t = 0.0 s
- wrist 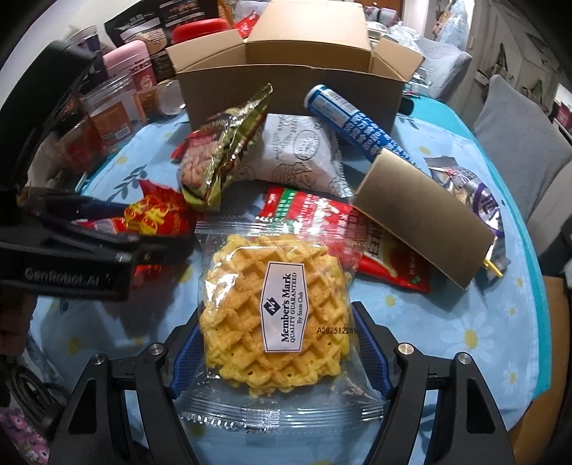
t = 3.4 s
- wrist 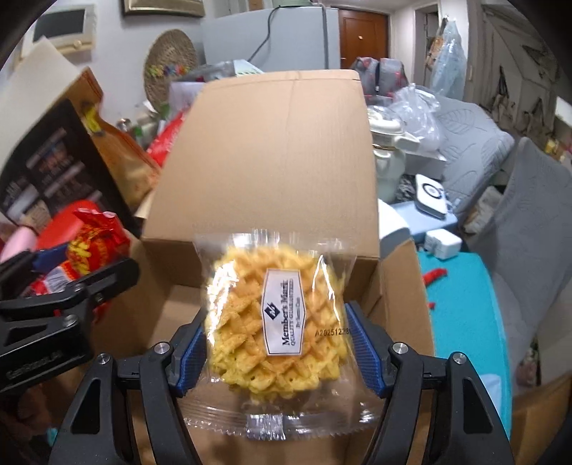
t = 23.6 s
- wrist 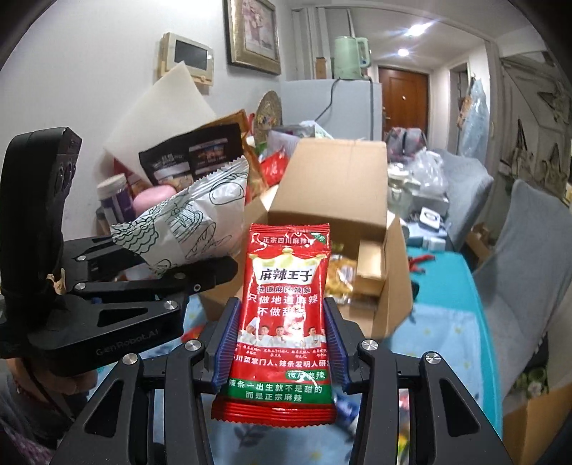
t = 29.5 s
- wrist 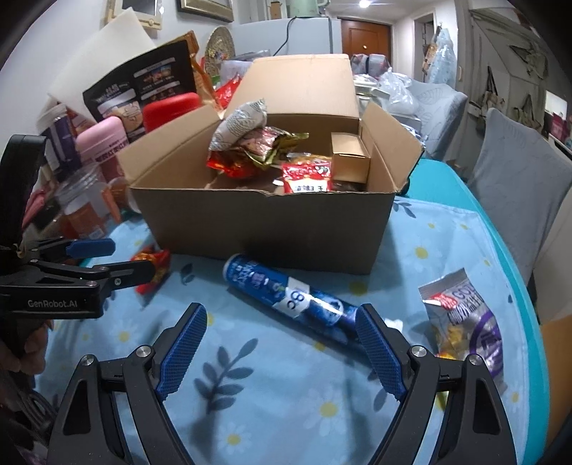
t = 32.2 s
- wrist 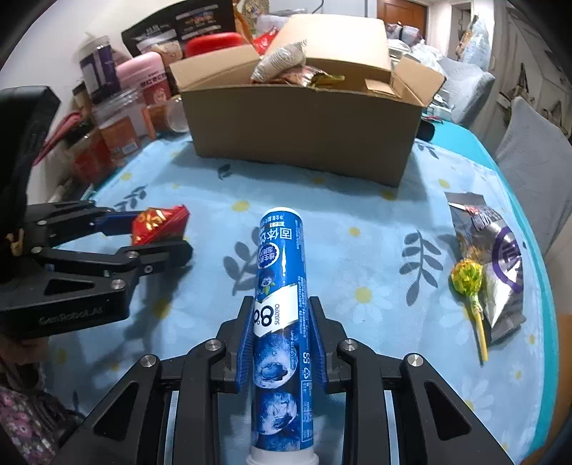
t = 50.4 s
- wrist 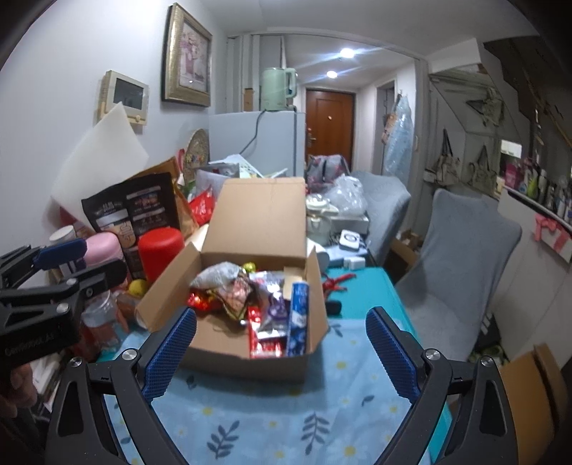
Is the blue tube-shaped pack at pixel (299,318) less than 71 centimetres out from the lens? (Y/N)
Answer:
Y
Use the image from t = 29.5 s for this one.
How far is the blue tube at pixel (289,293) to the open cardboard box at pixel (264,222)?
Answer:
Looks like 5.5 centimetres.
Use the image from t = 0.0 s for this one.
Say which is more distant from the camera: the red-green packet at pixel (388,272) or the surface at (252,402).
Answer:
Farther: the red-green packet at pixel (388,272)
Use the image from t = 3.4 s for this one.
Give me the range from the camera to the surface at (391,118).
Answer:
Maybe 24.7 centimetres.
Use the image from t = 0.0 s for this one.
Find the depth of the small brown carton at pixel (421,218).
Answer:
Somewhere near 11.5 centimetres.
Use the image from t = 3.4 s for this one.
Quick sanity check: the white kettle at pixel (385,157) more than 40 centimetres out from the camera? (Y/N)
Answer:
N
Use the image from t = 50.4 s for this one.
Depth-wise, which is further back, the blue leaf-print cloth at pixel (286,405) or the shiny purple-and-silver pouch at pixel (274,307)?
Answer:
The shiny purple-and-silver pouch is farther.
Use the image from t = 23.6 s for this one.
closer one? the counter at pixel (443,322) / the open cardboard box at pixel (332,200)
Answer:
Pretty sure it's the counter.
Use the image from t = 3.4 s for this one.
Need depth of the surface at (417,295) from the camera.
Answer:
Maybe 10.9 centimetres.
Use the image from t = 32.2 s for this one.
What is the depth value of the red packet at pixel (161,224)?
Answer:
It's 12.4 centimetres away.
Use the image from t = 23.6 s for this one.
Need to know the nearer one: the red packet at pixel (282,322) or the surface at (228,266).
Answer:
The red packet at pixel (282,322) is closest.
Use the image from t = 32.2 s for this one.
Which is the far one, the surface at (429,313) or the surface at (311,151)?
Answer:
The surface at (311,151) is further.
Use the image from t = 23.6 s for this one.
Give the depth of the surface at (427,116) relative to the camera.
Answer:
I'd estimate 263.8 centimetres.
